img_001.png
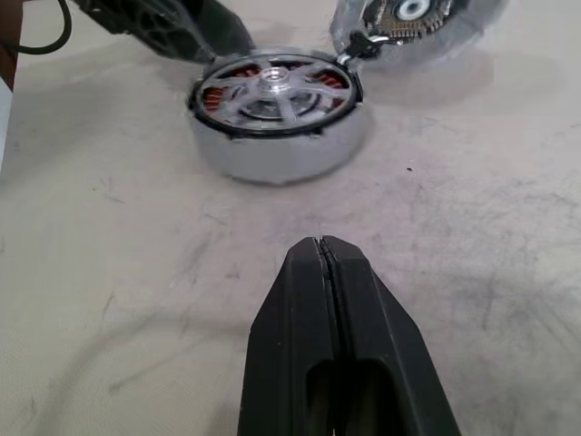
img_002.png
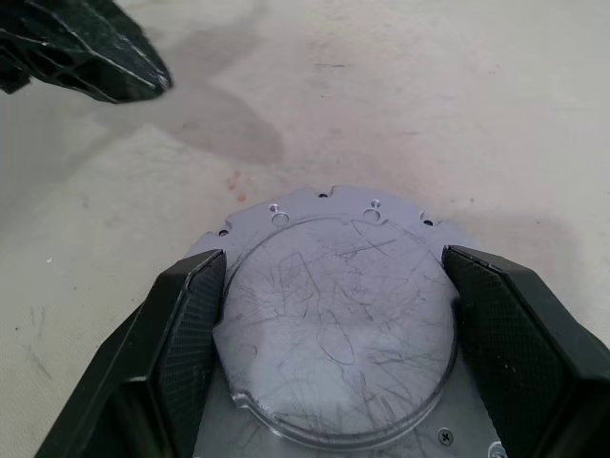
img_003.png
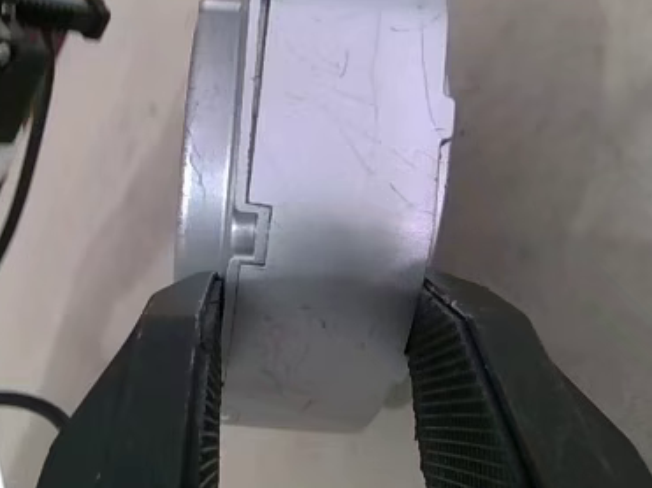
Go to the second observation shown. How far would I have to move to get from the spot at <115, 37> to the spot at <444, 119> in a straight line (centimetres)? 12.0 centimetres
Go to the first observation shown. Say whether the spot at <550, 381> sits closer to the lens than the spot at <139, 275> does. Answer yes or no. Yes
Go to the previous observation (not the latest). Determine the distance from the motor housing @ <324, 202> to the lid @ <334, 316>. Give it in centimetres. 3.6 centimetres
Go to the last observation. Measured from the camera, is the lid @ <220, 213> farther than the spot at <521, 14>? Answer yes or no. No
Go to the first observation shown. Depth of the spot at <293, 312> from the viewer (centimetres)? 6.5 centimetres
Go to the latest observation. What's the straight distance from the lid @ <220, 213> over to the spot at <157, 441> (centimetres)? 3.7 centimetres
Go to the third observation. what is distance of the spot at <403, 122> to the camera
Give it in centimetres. 9.1 centimetres
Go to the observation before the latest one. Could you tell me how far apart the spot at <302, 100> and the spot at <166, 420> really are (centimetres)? 13.6 centimetres
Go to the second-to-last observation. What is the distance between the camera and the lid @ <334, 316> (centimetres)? 8.9 centimetres
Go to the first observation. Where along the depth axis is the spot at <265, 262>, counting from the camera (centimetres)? 14.4 centimetres
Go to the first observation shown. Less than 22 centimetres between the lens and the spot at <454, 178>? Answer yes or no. Yes
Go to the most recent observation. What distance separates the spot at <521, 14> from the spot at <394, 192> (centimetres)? 8.2 centimetres
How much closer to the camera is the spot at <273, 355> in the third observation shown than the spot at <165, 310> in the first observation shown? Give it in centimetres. 4.2 centimetres
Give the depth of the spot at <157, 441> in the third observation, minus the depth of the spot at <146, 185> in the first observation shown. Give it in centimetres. -12.3 centimetres
